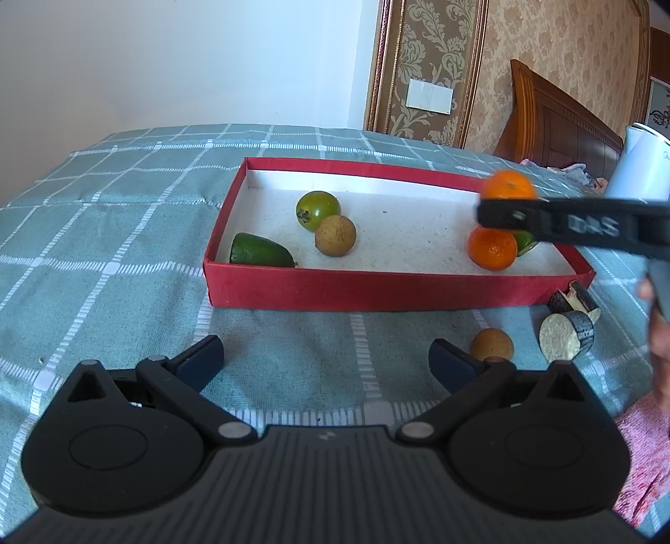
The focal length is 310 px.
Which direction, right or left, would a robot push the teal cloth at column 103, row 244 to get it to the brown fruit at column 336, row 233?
right

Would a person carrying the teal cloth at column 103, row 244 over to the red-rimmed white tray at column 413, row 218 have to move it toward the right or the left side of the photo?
right

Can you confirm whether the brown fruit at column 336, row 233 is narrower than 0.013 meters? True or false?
false

